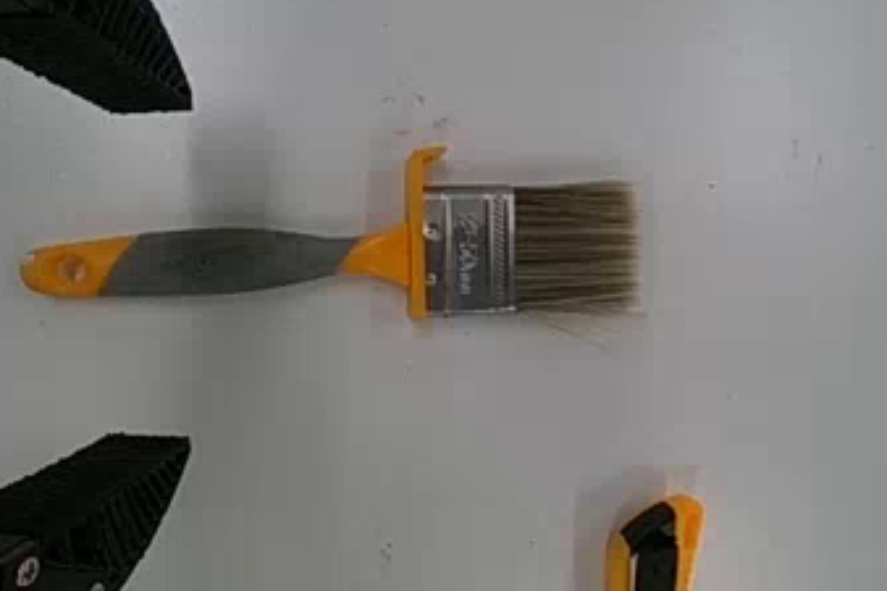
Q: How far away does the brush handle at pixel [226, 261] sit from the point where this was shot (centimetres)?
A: Depth: 21 centimetres.
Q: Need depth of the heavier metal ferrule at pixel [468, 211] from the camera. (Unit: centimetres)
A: Looks like 21 centimetres.
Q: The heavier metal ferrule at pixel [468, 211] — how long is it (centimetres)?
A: close to 5 centimetres
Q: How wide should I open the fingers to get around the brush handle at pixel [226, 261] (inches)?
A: Looks like 1 inch.
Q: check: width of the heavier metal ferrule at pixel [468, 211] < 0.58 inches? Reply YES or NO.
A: NO.
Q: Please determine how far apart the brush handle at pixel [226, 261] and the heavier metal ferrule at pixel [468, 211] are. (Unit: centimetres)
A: About 9 centimetres apart.
